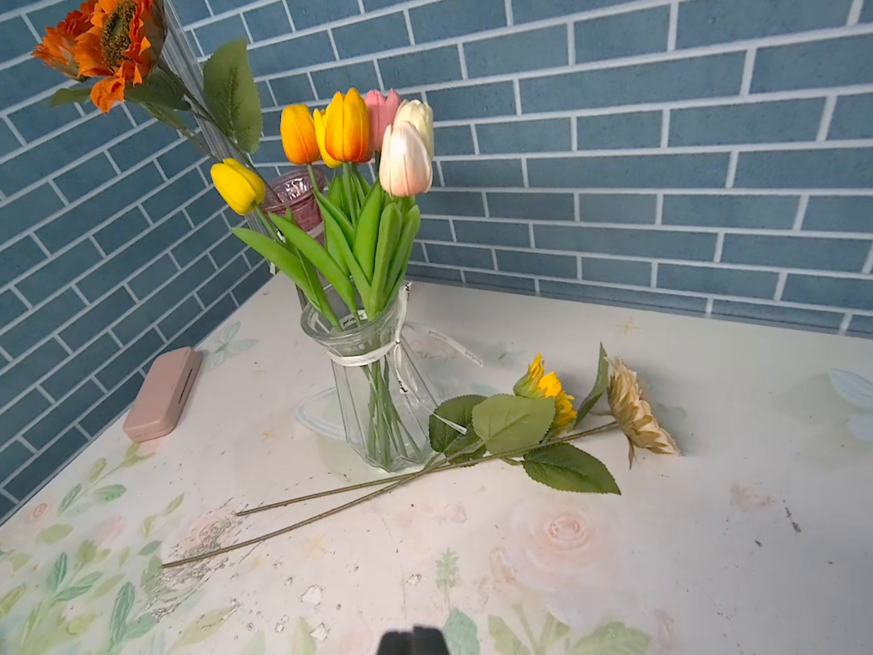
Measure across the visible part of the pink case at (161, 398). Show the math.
Real span: about 15.5 cm
Edges: (141, 441), (187, 348)
Span in pixels = sqrt((187 - 141)^2 + (441 - 348)^2) = 104 px
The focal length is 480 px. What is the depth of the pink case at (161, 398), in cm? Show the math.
Depth = focal length * real span / span in pixels = 480 * 15.5 / 104 = 71.5 cm
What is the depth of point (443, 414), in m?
0.510
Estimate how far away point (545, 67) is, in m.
0.504
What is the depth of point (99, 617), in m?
0.507
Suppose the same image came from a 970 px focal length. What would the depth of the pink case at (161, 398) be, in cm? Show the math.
Depth = focal length * real span / span in pixels = 970 * 15.5 / 104 = 144.6 cm
